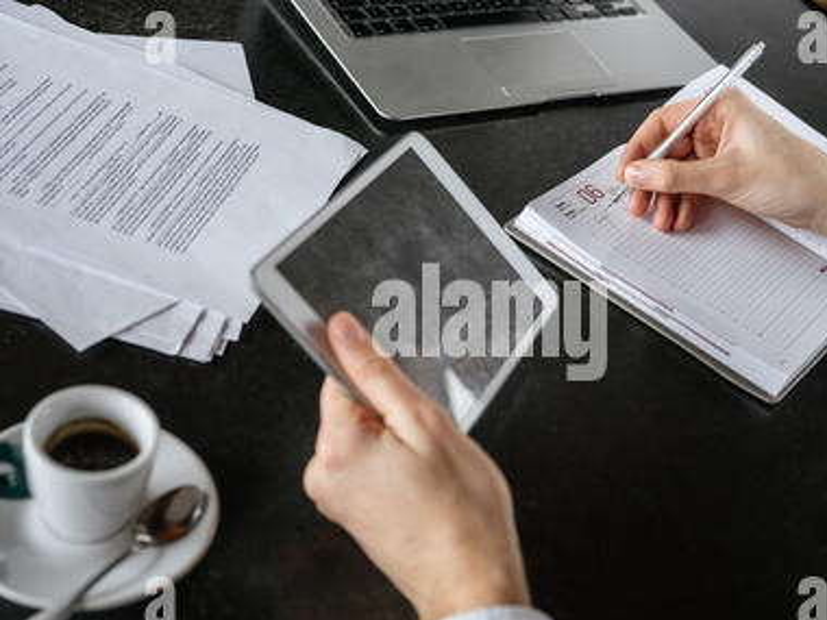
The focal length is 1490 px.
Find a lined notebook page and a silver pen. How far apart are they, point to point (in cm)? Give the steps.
Lined notebook page: at (706, 277), depth ≈ 90.3 cm
Silver pen: at (701, 109), depth ≈ 93.9 cm
Difference in the image plane ≈ 10.7 cm
Depth difference = 93.9 - 90.3 = 3.6 cm
Total distance = sqrt(difference in the image plane^2 + depth difference^2) = sqrt(10.7^2 + 3.6^2) = 11.3 cm
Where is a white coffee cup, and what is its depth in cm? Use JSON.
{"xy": [81, 488], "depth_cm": 65.4}
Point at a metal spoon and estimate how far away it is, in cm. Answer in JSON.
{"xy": [144, 536], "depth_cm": 69.5}
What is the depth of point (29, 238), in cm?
81.3
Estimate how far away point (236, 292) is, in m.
0.82
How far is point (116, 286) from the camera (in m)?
0.80
